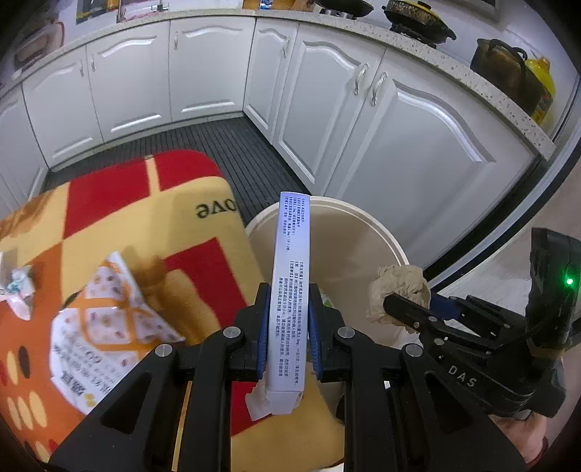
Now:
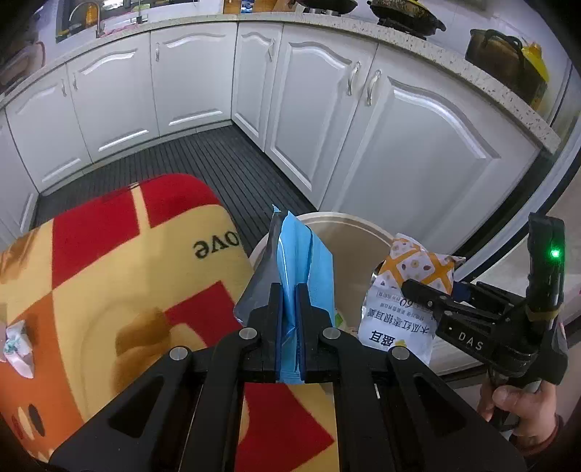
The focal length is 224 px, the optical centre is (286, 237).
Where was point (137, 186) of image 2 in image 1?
[151, 157]
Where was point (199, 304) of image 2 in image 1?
[195, 255]
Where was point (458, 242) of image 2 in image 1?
[451, 241]
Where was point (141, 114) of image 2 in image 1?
[155, 99]
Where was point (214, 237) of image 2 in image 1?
[215, 202]
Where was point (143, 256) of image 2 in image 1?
[150, 214]
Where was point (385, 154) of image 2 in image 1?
[385, 153]
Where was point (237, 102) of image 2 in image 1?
[250, 94]
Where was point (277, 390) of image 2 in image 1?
hidden
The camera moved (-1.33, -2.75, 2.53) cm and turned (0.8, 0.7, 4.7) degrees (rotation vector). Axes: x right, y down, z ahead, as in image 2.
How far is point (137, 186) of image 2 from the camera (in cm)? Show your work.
In image 1: (151, 157)
Lens distortion: too large to triangulate
Estimated depth ≈ 22.2 cm
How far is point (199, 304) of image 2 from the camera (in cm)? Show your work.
In image 1: (195, 255)
Lens distortion: too large to triangulate
Estimated depth ≈ 16.1 cm
